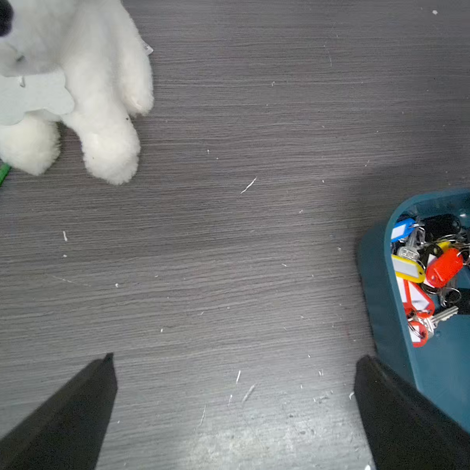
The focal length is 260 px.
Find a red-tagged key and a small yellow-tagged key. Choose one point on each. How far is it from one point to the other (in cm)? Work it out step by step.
Red-tagged key: at (444, 268), depth ≈ 26.4 cm
Small yellow-tagged key: at (410, 271), depth ≈ 26.5 cm
Gap across the image ≈ 3.4 cm
Depth gap = 26.5 - 26.4 = 0.1 cm
Total distance = sqrt(gap across the image^2 + depth gap^2) = sqrt(3.4^2 + 0.1^2) = 3.4 cm
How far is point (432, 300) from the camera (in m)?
0.269
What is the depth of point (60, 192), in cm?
26.2
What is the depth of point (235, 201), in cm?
27.7
